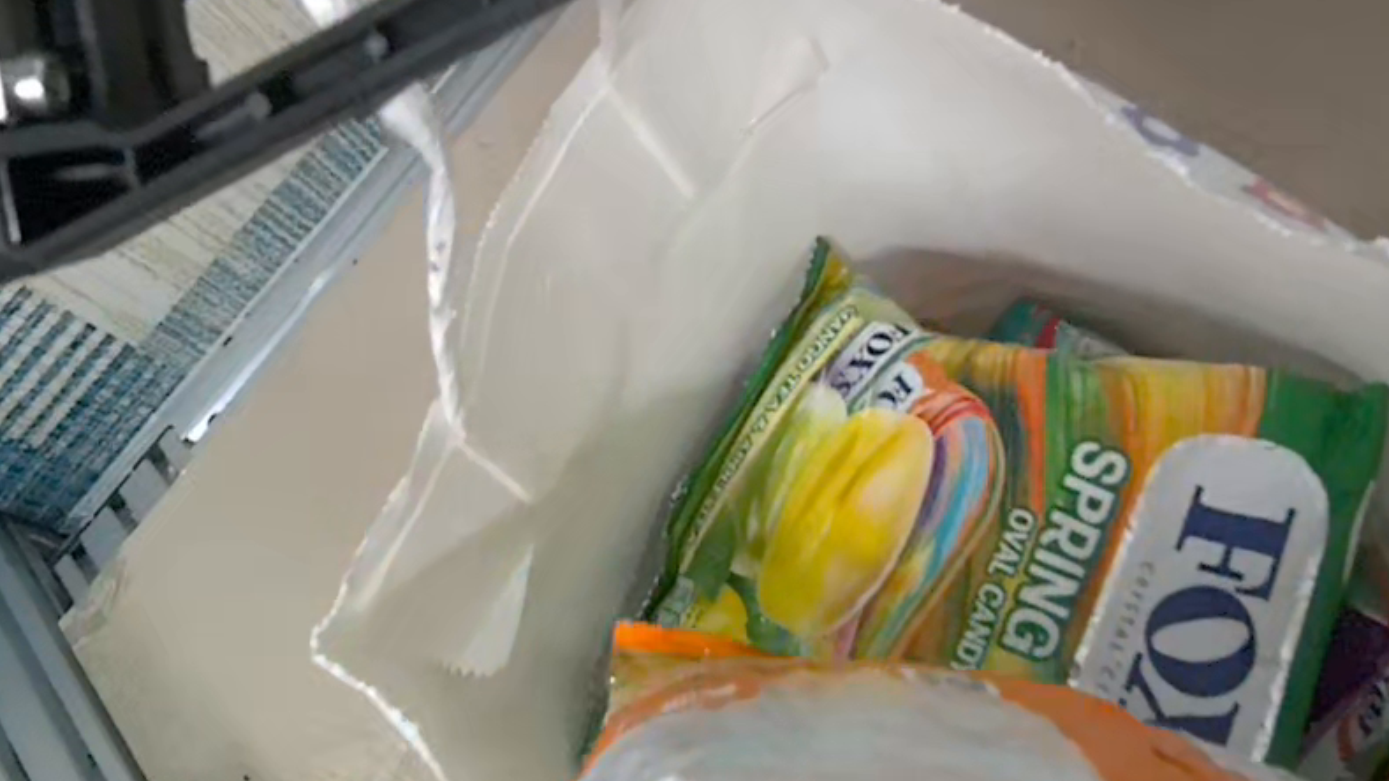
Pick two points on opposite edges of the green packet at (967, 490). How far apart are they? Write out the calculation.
Physical size ≈ 12.9 cm
Edges: (723, 427), (1342, 589)
Size in the image = √((1342 − 723)² + (589 − 427)²) = 640 px
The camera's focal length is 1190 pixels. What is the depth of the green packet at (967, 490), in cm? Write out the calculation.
Distance = focal length × physical size ÷ size in the image = 1190 × 12.9 ÷ 640 = 24.0 cm
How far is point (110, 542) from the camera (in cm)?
60.6
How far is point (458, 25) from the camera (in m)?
0.143
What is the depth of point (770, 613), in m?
0.260
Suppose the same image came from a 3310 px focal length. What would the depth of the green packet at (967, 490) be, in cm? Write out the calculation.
Distance = focal length × physical size ÷ size in the image = 3310 × 12.9 ÷ 640 = 66.7 cm
